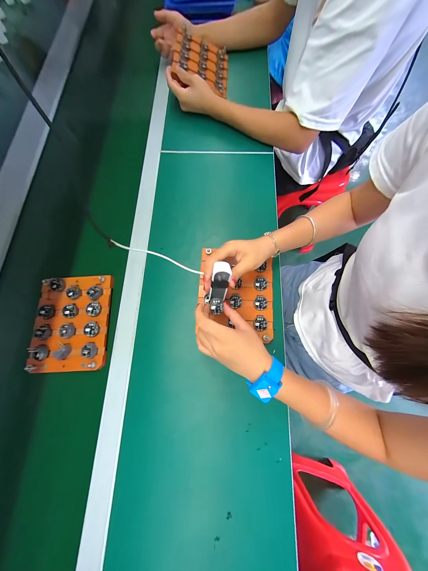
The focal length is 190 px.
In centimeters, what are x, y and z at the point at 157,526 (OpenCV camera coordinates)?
(-9.3, 39.5, 31.4)

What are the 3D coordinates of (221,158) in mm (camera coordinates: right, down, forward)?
(19, -342, 517)

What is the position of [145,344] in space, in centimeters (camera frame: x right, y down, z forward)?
(-13.5, 11.7, 37.6)

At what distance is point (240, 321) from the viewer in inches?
11.71

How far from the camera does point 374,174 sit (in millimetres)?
260

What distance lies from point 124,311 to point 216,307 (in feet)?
0.671

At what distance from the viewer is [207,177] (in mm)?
573

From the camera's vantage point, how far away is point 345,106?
1.318ft

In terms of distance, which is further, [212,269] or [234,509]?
[234,509]

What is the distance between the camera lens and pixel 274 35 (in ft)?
1.930

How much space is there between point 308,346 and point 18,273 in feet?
4.497

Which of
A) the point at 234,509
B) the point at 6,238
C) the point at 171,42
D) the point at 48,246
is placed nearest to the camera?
the point at 234,509

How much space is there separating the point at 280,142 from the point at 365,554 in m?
1.097

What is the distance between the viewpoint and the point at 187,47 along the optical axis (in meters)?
0.519

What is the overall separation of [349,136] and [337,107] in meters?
0.233

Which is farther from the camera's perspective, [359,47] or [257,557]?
[359,47]

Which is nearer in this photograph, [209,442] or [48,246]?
[209,442]

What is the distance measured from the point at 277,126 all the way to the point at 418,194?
1.292ft

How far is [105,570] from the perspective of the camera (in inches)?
11.38

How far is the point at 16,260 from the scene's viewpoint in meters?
0.976

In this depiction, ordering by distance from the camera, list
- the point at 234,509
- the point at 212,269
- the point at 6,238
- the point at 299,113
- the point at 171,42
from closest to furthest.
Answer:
the point at 212,269 < the point at 234,509 < the point at 299,113 < the point at 171,42 < the point at 6,238

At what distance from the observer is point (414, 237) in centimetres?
18.9

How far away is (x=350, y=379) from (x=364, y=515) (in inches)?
28.48
